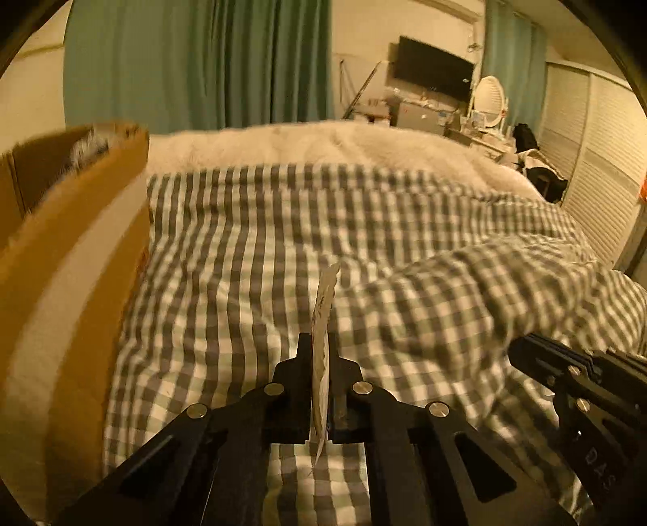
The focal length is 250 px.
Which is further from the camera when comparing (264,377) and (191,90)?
(191,90)

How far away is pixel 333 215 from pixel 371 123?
159.9 centimetres

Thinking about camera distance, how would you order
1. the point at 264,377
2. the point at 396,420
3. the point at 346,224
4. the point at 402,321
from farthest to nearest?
the point at 346,224
the point at 402,321
the point at 264,377
the point at 396,420

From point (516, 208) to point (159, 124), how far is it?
151.2cm

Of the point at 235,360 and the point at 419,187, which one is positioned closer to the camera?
the point at 235,360

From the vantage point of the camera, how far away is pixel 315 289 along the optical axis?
0.187 metres

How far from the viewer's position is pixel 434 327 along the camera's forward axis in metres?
0.157

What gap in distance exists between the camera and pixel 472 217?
24.8 centimetres

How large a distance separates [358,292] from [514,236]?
0.254 metres

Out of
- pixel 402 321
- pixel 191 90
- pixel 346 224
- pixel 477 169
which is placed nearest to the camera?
pixel 402 321

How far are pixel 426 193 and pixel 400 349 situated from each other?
18.2 centimetres

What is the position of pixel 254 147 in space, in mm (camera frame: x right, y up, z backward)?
(-80, 174, -296)

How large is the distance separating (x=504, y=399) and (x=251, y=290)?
0.208 m

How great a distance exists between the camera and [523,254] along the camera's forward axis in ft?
0.549

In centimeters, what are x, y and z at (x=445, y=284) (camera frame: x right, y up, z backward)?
(10.3, -0.5, -17.6)

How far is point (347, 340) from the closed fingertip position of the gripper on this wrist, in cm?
3.8

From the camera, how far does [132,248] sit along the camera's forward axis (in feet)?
0.558

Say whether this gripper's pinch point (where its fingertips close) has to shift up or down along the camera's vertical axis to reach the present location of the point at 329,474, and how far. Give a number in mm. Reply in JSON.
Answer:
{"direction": "down", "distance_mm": 75}

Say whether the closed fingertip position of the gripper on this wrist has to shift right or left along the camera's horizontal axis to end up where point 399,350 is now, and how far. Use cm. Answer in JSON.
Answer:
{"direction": "right", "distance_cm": 5.8}

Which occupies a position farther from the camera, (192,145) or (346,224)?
(192,145)

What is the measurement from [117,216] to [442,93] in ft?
7.781

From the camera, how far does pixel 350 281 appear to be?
8.04 inches

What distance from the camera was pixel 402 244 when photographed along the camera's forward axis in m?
0.239

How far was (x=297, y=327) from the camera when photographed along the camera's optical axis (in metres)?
0.171

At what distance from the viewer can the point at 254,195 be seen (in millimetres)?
251

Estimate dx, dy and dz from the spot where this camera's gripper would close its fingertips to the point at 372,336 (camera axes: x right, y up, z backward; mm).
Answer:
(39, -4, -28)

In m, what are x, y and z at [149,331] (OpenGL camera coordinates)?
(-0.128, -0.042, -0.161)
